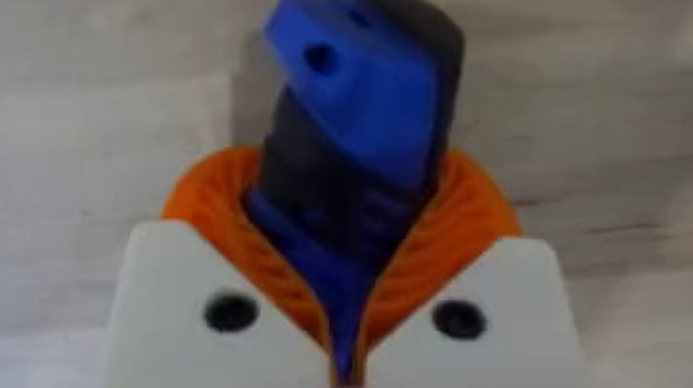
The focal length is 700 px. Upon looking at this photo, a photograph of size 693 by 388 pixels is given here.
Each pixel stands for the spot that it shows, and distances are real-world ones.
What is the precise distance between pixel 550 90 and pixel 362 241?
0.255 feet

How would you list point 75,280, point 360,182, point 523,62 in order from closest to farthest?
1. point 360,182
2. point 523,62
3. point 75,280

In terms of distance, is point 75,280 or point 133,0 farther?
point 75,280

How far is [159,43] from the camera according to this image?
0.192m

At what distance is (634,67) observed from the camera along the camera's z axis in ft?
0.657

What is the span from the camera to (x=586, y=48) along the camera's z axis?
196 millimetres

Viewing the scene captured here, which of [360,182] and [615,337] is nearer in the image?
[360,182]

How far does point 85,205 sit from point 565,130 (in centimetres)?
15.3

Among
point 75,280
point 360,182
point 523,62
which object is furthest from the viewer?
point 75,280

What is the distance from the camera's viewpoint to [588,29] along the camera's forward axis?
0.192 metres

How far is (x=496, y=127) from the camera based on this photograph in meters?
0.211

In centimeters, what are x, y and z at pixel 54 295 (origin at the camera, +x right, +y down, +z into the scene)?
(-10.3, 3.6, 24.8)

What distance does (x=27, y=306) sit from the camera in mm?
251

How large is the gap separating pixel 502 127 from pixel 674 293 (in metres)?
0.097

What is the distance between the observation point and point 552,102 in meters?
0.206

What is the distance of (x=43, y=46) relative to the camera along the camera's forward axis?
0.192 m

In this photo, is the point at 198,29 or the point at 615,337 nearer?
the point at 198,29

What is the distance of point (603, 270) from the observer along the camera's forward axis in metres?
0.246

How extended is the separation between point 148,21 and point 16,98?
4.9 centimetres

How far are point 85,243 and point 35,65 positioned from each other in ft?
0.217

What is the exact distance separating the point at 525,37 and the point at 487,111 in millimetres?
25

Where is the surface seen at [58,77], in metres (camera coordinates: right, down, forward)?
(-0.083, -0.034, 0.198)

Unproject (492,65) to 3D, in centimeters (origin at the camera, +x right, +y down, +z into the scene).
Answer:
(4.2, -3.7, 19.9)
